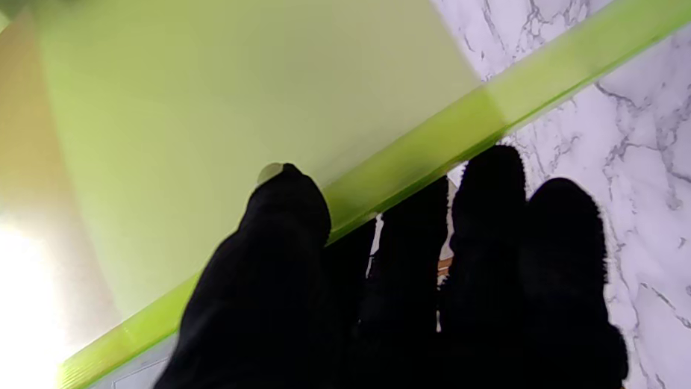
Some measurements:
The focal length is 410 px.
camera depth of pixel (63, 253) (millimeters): 176
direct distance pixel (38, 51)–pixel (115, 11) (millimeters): 41
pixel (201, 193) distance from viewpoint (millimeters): 162
